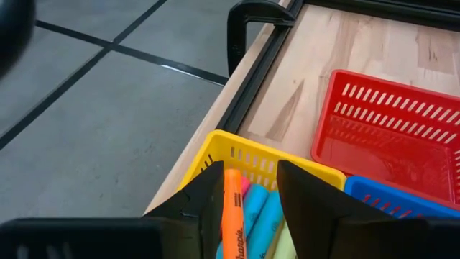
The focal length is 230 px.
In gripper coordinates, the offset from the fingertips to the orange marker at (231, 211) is 10 millimeters to the left, 65 millimeters down and 53 millimeters forward.
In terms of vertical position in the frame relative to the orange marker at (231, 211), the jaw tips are further up.
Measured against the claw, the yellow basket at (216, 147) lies left.
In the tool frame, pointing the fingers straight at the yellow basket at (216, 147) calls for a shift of 23 millimeters to the left and 27 millimeters down.
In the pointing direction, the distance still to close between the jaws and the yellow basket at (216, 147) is 90 millimeters.
